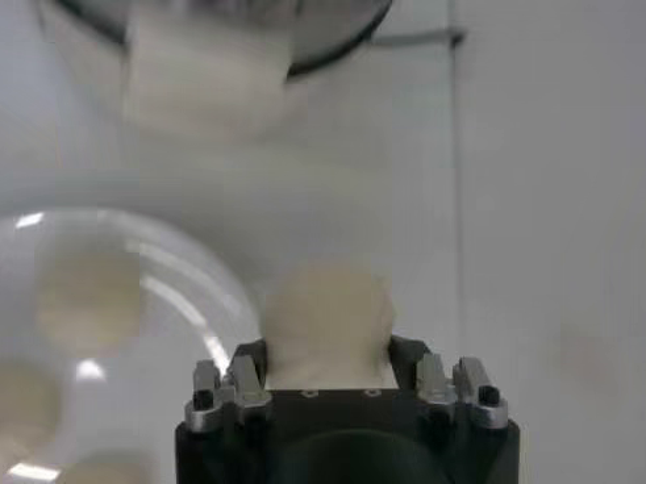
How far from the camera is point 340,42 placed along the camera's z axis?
253 mm

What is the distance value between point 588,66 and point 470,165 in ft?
0.929

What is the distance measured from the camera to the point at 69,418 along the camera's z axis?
35.0 centimetres

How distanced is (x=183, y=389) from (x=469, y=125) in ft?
1.464

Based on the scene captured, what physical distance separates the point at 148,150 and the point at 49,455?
0.274 m

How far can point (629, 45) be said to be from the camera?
2.246 ft

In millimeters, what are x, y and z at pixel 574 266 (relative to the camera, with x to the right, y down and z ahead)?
(337, 33, 586)

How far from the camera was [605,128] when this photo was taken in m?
0.641

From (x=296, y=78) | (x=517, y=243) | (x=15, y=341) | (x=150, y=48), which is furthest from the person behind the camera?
(x=517, y=243)

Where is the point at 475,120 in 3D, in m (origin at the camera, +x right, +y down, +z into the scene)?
(0.192, -0.153, 0.554)

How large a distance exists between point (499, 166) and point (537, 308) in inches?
7.38

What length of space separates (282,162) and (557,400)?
0.453 m

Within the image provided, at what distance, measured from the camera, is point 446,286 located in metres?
0.511

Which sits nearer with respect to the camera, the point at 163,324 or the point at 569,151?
the point at 163,324

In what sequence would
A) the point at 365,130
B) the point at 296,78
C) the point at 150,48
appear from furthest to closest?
the point at 365,130 > the point at 296,78 > the point at 150,48

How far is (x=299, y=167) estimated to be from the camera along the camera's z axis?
18.12 inches

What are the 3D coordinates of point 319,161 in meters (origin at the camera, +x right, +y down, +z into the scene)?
(-0.005, -0.087, 0.470)

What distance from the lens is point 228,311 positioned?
395 mm

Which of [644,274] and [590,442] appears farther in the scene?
[644,274]

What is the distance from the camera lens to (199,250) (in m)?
0.409

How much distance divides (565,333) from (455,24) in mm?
423

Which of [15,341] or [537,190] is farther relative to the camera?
[537,190]

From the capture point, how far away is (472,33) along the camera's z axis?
56.6 centimetres
